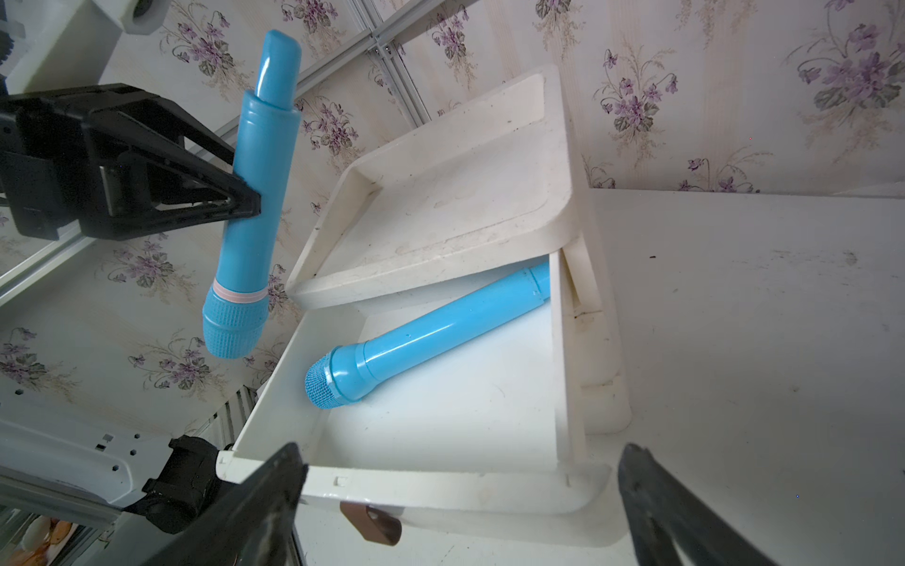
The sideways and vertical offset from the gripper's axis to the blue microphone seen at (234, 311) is 16.9 centimetres left and 3.8 centimetres down.
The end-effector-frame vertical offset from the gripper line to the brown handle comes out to 10.2 centimetres down.
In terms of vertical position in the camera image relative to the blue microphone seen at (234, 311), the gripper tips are further down.
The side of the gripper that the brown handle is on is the left.
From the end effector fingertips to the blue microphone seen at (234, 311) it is 22.3 centimetres.
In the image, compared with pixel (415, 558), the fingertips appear higher.
